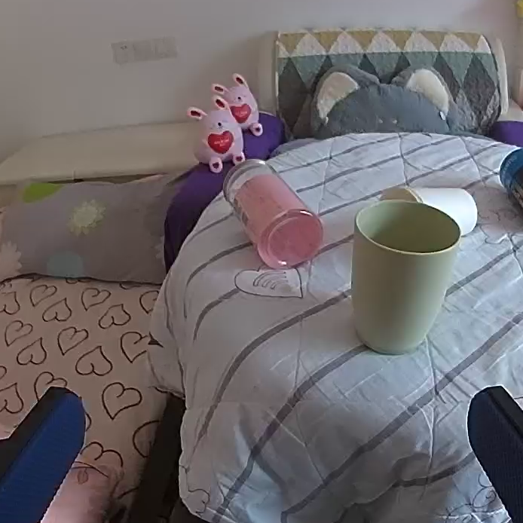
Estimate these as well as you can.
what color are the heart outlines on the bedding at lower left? black
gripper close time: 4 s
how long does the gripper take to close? The gripper takes 4 s to close.
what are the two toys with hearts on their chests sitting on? purple fabric
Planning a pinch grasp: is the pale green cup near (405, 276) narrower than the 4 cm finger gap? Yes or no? No.
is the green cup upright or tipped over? upright
